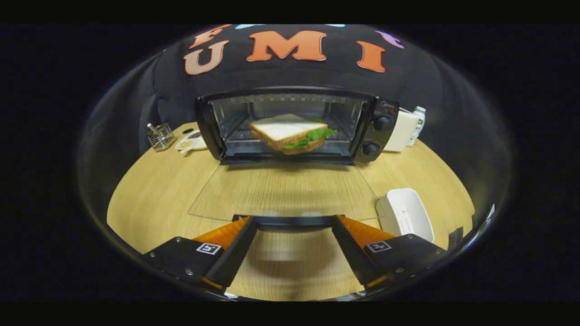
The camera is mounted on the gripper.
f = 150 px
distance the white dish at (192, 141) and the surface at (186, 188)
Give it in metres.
I'd say 0.251 m.

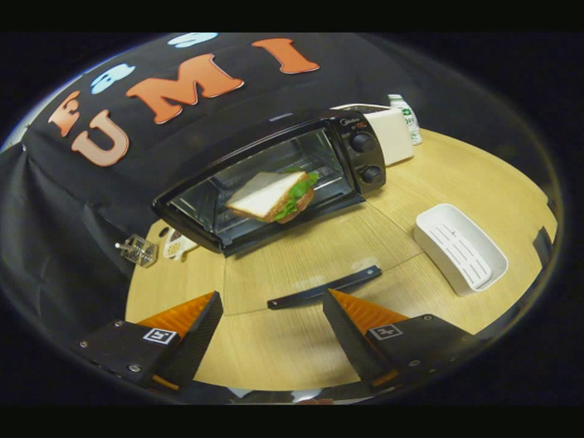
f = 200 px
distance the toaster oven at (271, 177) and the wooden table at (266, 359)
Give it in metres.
I'd say 0.318 m.

